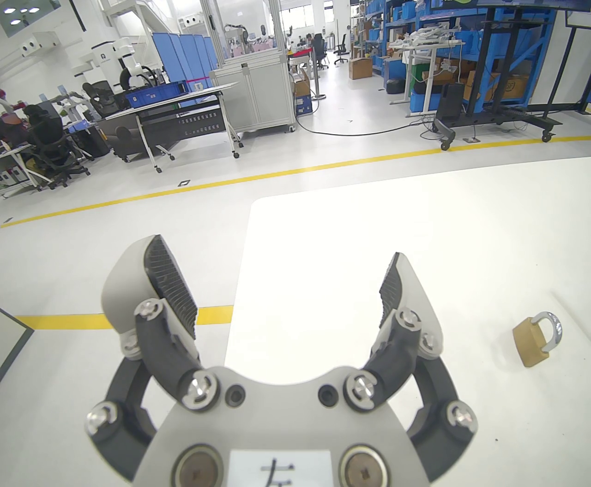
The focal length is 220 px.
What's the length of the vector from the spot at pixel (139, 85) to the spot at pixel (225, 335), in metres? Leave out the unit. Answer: 3.89
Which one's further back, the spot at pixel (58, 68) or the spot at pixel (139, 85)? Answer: spot at pixel (58, 68)
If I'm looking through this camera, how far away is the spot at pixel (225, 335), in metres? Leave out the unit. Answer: 1.04
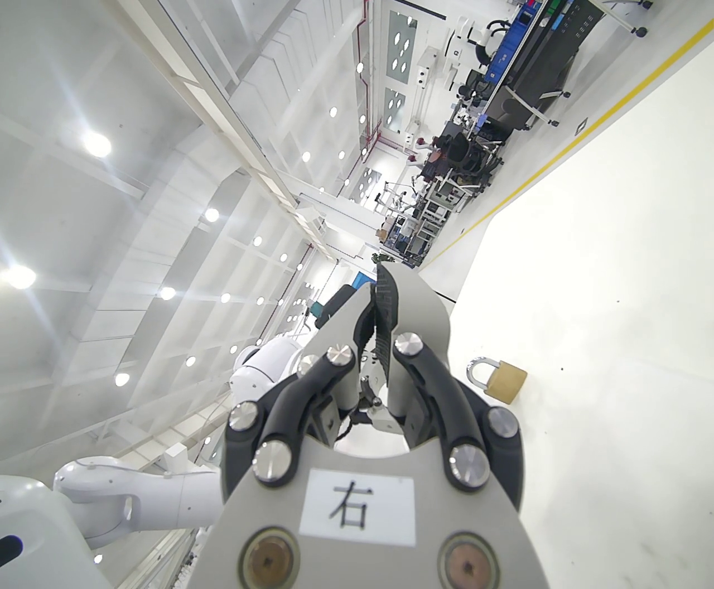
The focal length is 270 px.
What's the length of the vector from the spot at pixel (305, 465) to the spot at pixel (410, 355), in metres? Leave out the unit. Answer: 0.05
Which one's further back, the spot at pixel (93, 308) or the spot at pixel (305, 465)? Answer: spot at pixel (93, 308)
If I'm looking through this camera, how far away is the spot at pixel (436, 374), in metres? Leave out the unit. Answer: 0.08
